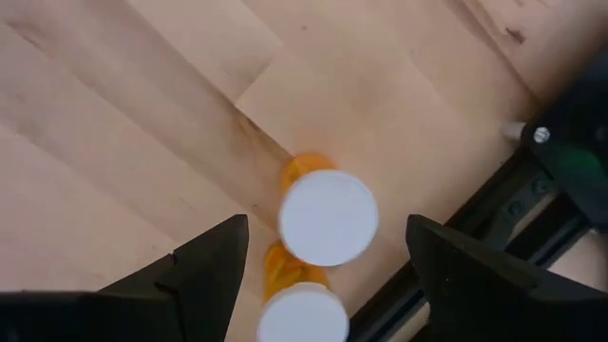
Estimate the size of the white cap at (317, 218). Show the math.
Physical span ≈ 4.3 cm
Opposite edges: (279, 218), (377, 218)
Span in pixels = 377 − 279 = 98 px
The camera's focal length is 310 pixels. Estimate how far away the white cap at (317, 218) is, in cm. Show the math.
Distance = focal length × physical span / span in pixels = 310 × 4.3 / 98 = 13.6 cm
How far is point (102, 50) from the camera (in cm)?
16.6
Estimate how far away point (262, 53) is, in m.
0.176
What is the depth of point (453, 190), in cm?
21.1
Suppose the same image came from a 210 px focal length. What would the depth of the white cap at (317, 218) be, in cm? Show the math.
Distance = focal length × physical span / span in pixels = 210 × 4.3 / 98 = 9.2 cm
